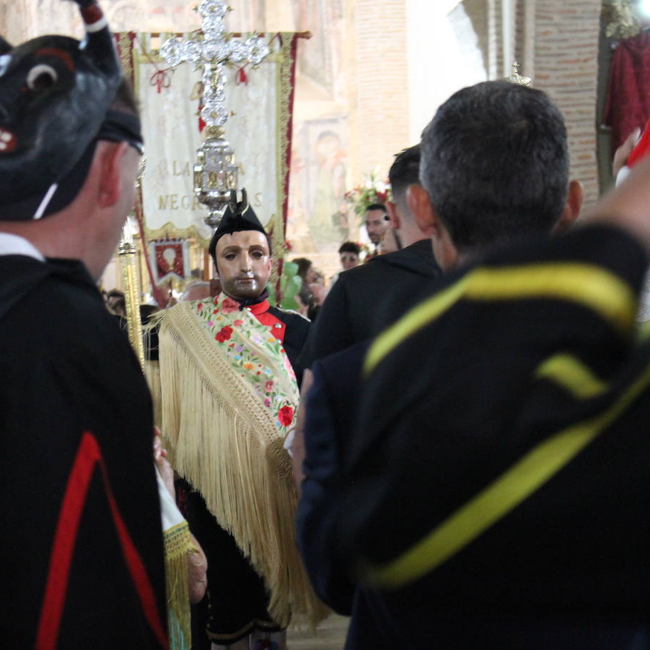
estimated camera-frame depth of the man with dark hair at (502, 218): 2.03 m.
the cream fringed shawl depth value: 3.70 m.
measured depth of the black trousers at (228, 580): 3.77 m.
